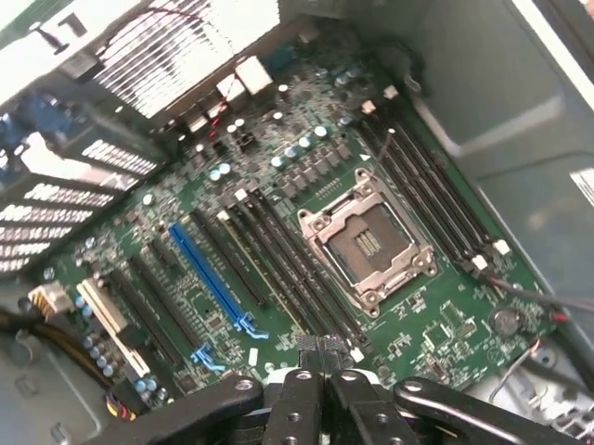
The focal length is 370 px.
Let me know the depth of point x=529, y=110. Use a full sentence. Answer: Seen from the camera, point x=529, y=110 lies at a depth of 7.4 in.
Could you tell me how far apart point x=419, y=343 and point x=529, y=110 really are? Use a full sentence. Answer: Taking depth into account, point x=419, y=343 and point x=529, y=110 are 7.3 in apart.
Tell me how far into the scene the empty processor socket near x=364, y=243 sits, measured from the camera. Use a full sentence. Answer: From the viewpoint of this photo, the empty processor socket near x=364, y=243 is 11.3 in away.
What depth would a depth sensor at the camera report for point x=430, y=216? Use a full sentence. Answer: The depth at point x=430, y=216 is 11.3 in.
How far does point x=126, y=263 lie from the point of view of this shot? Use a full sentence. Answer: The distance from the camera to point x=126, y=263 is 11.5 in.
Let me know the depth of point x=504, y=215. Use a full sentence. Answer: The camera is separated from point x=504, y=215 by 10.8 in.
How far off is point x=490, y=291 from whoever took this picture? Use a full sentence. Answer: Along the camera's viewing axis, point x=490, y=291 is 11.3 in out.
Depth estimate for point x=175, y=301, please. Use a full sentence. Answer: The distance from the camera to point x=175, y=301 comes out to 11.5 in.
